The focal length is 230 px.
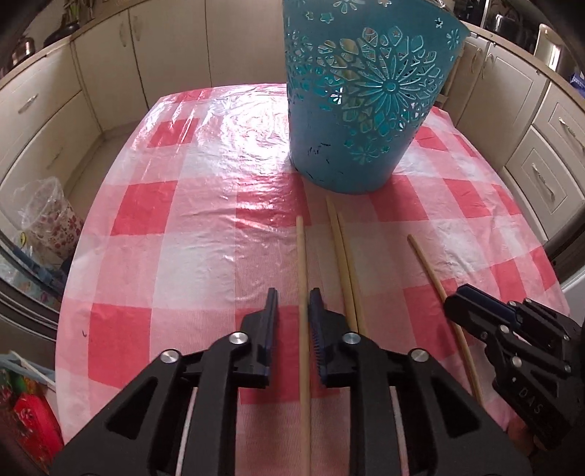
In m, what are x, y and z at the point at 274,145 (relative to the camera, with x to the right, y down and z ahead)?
(-0.016, -0.091, 0.210)

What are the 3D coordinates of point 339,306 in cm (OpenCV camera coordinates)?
(2.9, 4.2, 13.0)

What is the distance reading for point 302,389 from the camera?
0.10 meters

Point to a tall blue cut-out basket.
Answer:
[366,110]

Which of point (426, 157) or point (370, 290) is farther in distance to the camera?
point (426, 157)

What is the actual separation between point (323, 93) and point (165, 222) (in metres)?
0.14

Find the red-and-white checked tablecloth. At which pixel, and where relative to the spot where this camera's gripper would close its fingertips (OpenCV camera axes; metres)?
(183, 256), offset (-0.072, -0.022, 0.009)

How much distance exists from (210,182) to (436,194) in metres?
0.22

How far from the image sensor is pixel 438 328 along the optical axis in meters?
0.12

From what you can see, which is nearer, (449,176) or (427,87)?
(427,87)

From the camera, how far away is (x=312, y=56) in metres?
0.10

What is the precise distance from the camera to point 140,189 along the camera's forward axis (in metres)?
0.17

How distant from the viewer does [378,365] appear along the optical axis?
62 mm

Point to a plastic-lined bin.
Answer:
[44,216]

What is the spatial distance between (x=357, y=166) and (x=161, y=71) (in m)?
1.13

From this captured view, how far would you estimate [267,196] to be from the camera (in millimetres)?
173

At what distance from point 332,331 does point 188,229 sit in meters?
0.12

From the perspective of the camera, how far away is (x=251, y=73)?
0.84 meters

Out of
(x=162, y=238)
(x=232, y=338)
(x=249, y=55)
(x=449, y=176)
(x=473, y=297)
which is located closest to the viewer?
(x=232, y=338)

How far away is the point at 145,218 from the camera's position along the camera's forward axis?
6.00 inches
